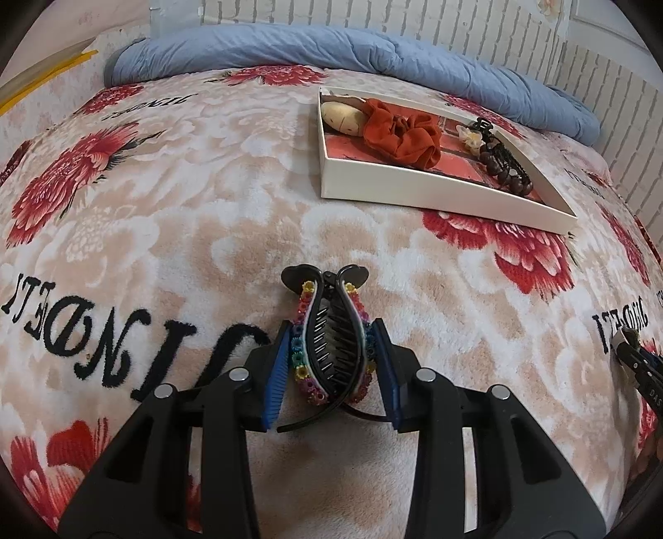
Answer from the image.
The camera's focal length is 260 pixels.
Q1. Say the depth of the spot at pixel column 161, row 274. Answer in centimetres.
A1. 13.4 centimetres

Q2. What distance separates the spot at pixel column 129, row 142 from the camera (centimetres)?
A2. 23.3 centimetres

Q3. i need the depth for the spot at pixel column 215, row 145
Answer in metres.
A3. 0.231 metres

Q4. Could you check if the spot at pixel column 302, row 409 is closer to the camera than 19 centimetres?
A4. yes

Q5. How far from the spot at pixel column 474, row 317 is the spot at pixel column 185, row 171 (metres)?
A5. 0.265 metres

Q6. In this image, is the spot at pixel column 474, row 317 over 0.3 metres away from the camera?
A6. no

